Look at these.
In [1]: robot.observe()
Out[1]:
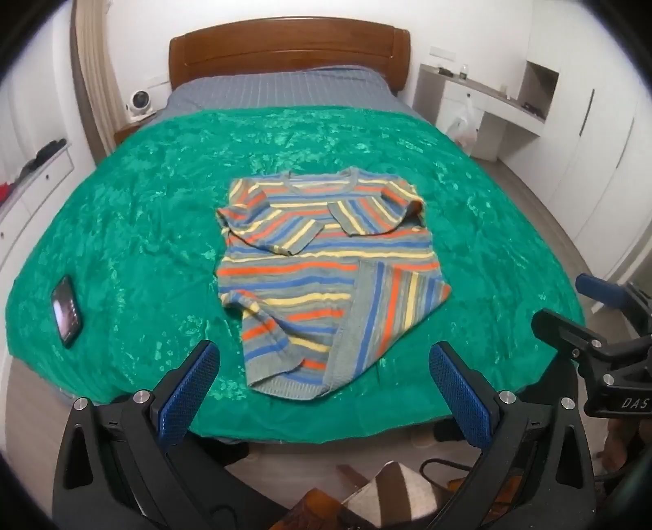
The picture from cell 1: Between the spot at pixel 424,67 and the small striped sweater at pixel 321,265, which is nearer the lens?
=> The small striped sweater at pixel 321,265, it seems.
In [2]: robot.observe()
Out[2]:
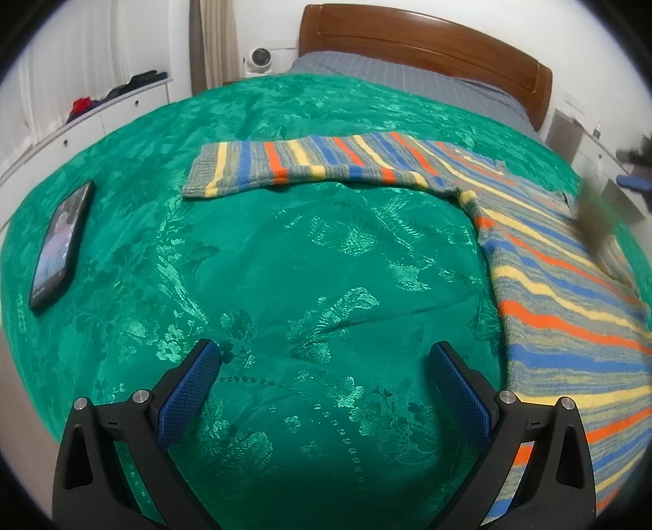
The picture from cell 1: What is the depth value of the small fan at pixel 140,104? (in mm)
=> It's 1279mm away.
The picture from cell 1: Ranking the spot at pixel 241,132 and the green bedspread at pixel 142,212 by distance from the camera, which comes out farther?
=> the spot at pixel 241,132
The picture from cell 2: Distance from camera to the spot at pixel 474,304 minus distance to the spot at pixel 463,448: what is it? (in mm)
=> Around 45mm, I think.
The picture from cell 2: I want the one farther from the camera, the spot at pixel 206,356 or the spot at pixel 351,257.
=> That would be the spot at pixel 351,257.
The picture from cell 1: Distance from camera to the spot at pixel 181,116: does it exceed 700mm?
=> Yep
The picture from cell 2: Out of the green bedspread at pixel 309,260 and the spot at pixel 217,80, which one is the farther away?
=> The farther one is the spot at pixel 217,80.
